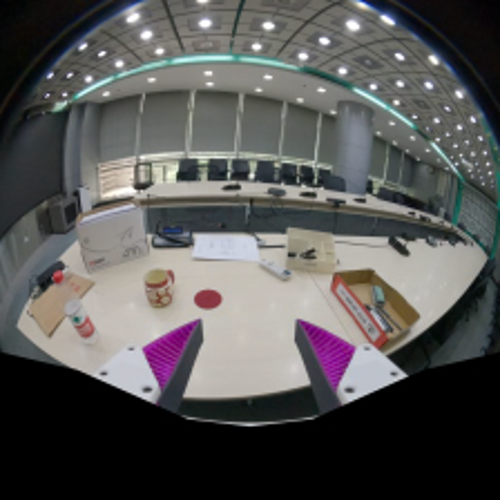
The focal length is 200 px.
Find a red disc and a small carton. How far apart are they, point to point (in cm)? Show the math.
Red disc: at (206, 300), depth ≈ 59.4 cm
Small carton: at (300, 239), depth ≈ 83.5 cm
Offset across the image ≈ 40.9 cm
Depth offset = 83.5 − 59.4 = 24.1 cm
Total distance = √(offset across the image² + depth offset²) = √(40.9² + 24.1²) = 47.5 cm
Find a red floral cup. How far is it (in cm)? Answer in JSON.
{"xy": [159, 284], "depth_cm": 50.8}
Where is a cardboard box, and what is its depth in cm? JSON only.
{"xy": [110, 235], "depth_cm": 63.1}
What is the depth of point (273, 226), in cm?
253.5
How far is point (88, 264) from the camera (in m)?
0.591
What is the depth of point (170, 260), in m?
0.780
